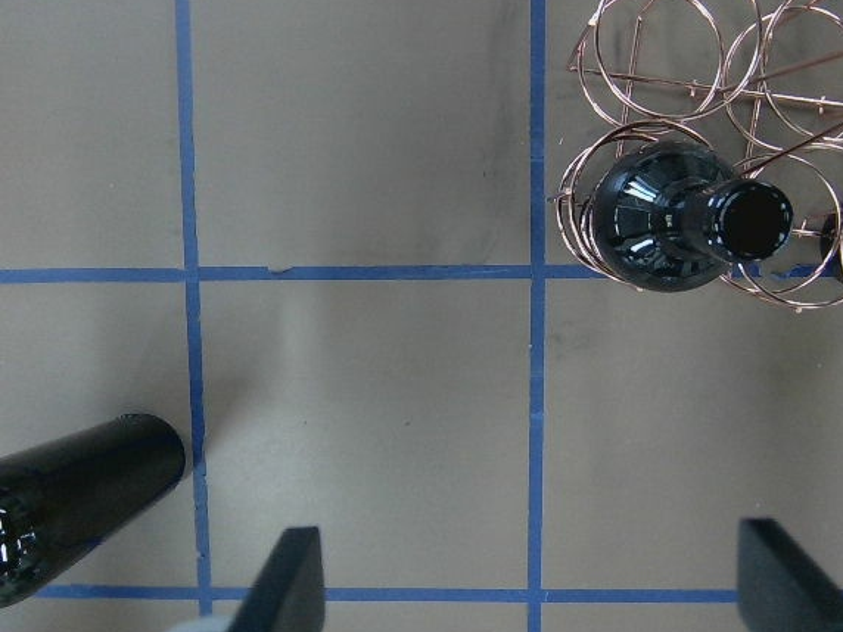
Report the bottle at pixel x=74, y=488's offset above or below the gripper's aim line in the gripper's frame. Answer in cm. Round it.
For the arm to point straight at the bottle at pixel x=74, y=488, its up/down shift in gripper coordinates is 7 centimeters down.
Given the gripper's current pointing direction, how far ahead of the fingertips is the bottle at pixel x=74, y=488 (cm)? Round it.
Approx. 20 centimeters.
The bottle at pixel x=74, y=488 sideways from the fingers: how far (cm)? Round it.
23 centimeters to the left to line up with the bottle at pixel x=74, y=488.
